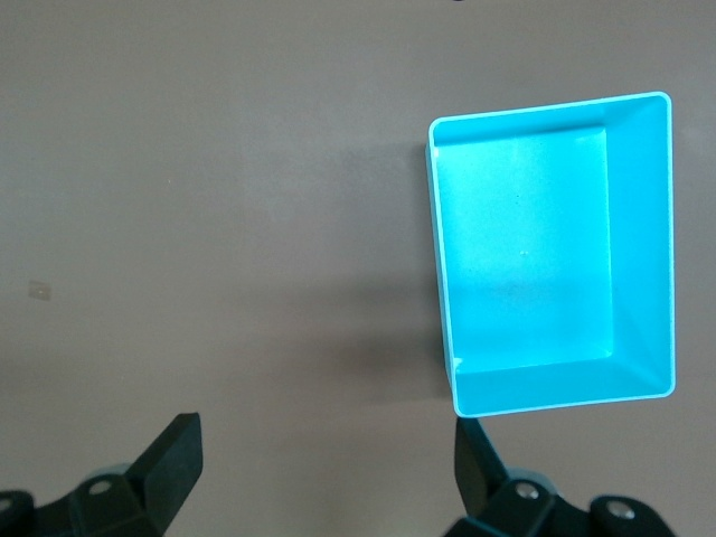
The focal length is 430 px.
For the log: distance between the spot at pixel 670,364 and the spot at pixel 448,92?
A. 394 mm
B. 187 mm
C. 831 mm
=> A. 394 mm
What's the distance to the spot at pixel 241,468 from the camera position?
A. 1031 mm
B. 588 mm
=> B. 588 mm
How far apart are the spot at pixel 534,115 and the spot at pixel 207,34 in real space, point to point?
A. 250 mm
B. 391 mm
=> B. 391 mm
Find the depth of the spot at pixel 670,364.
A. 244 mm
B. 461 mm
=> B. 461 mm
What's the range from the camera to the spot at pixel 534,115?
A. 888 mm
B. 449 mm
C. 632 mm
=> B. 449 mm
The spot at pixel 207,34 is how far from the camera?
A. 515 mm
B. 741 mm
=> A. 515 mm
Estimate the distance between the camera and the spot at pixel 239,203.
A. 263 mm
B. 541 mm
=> B. 541 mm
